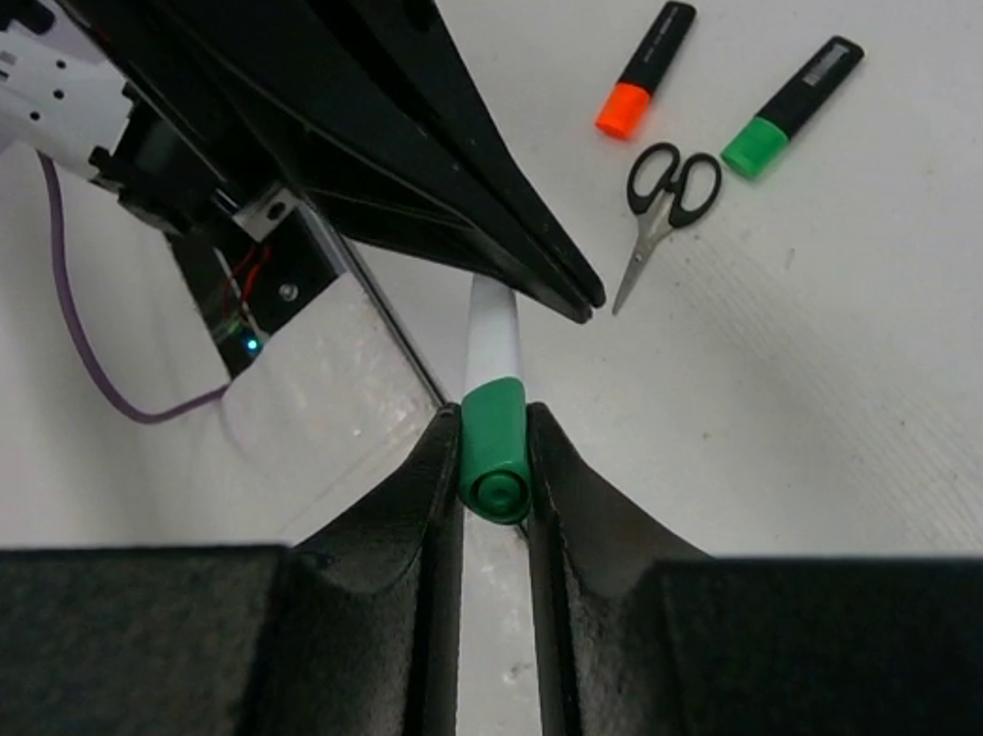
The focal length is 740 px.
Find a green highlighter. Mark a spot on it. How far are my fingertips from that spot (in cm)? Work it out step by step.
Where the fingertips would meet: at (497, 394), depth ≈ 14.9 cm
Green highlighter: at (756, 147), depth ≈ 44.5 cm
Ahead = object depth − fingertip depth = 44.5 − 14.9 = 29.6 cm
Right of the fingertips ≈ 15.3 cm
Down from the fingertips ≈ -11.3 cm
Straight-line distance = √(ahead² + right² + down²) = √(29.6² + 15.3² + (-11.3)²) = 35.2 cm
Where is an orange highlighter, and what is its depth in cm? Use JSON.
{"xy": [626, 106], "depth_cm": 48.8}
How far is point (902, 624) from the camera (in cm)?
3.2
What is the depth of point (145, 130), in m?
0.460
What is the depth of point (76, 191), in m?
0.686
